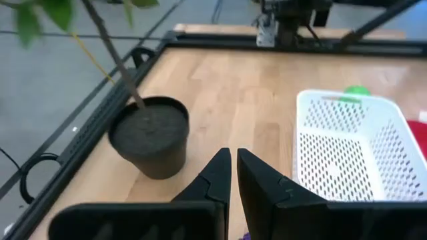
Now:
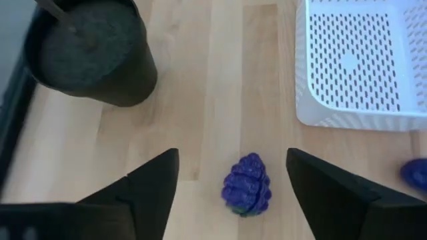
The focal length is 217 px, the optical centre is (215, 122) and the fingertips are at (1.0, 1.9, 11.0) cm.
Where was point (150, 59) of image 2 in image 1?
[185, 148]
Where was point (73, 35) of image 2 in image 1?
[145, 122]
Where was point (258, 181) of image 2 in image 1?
out of view
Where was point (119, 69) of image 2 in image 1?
[167, 148]
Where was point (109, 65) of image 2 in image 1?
[161, 145]
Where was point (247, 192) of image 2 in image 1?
out of view
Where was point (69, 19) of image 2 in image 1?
[146, 113]
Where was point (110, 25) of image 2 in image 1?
[167, 121]
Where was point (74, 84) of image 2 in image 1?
[133, 153]
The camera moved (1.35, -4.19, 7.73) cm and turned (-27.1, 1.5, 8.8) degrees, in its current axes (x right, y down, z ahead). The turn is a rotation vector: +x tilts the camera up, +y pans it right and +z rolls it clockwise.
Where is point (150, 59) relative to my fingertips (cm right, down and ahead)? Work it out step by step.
Same point in image 1: (185, 148)
Lens distortion: small
Corrected for the turn = (185, 148) rotated by (27.1, -1.5, -8.8) degrees = (174, 47)
Shift in x = 174 − 150 = 24 px
Pixels from centre = 174 − 215 = -41 px
Depth = (focal length × move right − pixels from centre × move ahead) ÷ shift = (217 × 1.35 − (-41) × 7.73) ÷ 24 = (292.95 − (-316.93)) ÷ 24 = 609.88 ÷ 24 = 25.4 cm
Right of the camera = (x − centre x) × depth ÷ focal length = (150 − 215) × 25.4 ÷ 217 = -7.6 cm
Down from the camera = (y − centre y) × depth ÷ focal length = (59 − 122) × 25.4 ÷ 217 = -7.4 cm
Offset = (right, down, depth) − fingertips = (-7.6, -7.4, 25.4) − (1.0, 1.9, 11.0) = (-8.6, -9.3, 14.4) cm
Between the fingers? no
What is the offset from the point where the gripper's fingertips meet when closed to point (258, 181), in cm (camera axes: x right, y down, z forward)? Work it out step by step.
Same point in image 1: out of view, so can't triangulate
Estimated depth ≈ 20.8 cm
Right of the camera = (x − centre x) × depth ÷ focal length = (258 − 215) × 20.8 ÷ 217 = 4.1 cm
Down from the camera = (y − centre y) × depth ÷ focal length = (181 − 122) × 20.8 ÷ 217 = 5.7 cm
Offset = (right, down, depth) − fingertips = (4.1, 5.7, 20.8) − (1.0, 1.9, 11.0) = (3.1, 3.8, 9.8) cm
Between the fingers? no
